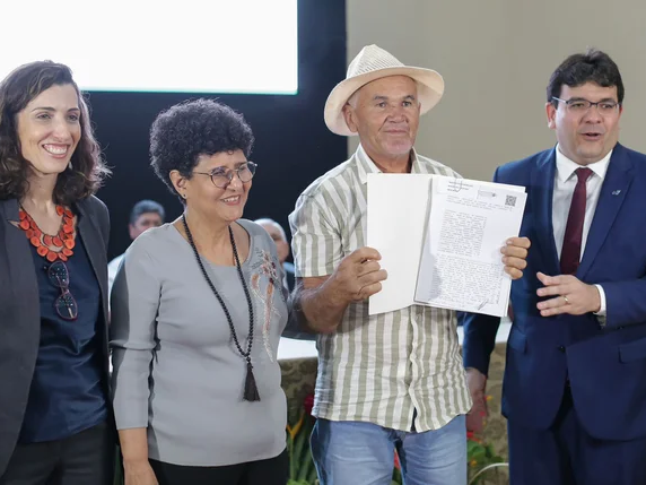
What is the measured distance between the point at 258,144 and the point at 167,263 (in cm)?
404

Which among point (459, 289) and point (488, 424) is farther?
point (488, 424)

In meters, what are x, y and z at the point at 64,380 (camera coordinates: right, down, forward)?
(-0.60, 0.32, 1.81)

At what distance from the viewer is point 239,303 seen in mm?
1919

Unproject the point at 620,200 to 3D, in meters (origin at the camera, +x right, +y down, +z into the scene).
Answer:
(0.82, -0.12, 2.15)

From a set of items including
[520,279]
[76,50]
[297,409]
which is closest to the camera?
[520,279]

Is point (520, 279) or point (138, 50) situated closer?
point (520, 279)

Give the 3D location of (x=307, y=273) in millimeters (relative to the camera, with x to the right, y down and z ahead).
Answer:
(-40, 80, 2045)

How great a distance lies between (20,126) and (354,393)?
1.05 metres

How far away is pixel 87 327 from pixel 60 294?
0.34ft

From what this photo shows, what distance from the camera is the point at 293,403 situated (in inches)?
112

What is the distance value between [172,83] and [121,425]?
388cm

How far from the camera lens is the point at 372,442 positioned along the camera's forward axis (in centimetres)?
202

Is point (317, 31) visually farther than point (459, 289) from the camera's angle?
Yes

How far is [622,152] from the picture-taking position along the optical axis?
222cm

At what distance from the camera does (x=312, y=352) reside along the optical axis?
289 centimetres

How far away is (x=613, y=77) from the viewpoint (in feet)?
7.32

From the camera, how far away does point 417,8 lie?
18.9ft

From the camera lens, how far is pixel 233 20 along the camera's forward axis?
5.26 m

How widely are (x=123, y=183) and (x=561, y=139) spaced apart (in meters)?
4.09

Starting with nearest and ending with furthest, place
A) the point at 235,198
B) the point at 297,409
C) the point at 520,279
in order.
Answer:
the point at 235,198, the point at 520,279, the point at 297,409

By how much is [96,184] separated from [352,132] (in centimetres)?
73

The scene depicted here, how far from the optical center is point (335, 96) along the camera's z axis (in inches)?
86.3
